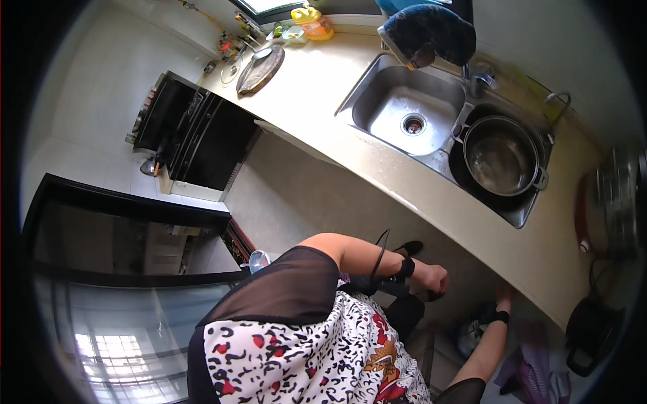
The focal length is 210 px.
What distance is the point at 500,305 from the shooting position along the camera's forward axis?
0.414 m

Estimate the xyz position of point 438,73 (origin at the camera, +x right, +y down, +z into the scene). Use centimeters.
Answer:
(36.8, -45.9, 58.2)

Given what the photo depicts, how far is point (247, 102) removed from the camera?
103.5cm

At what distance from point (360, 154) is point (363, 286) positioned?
0.391 meters

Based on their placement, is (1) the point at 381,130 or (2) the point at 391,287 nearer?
(2) the point at 391,287

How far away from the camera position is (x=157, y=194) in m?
1.431

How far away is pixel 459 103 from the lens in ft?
2.059

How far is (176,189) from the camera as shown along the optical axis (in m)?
1.595

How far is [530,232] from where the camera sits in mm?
382

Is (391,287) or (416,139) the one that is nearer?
(391,287)

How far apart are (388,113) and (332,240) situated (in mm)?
689

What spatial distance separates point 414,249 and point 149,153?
9.669 ft

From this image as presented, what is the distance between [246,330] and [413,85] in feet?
3.026

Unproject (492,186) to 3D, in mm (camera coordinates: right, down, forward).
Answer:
(505, -46, 537)

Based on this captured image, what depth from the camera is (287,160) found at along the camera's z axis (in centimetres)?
173.5

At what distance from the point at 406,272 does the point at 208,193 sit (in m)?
2.255

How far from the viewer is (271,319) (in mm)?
115

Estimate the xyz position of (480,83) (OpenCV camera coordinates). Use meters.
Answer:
(0.441, -0.361, 0.448)

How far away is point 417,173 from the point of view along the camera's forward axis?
56.3 centimetres

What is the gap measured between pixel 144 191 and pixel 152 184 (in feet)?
0.392
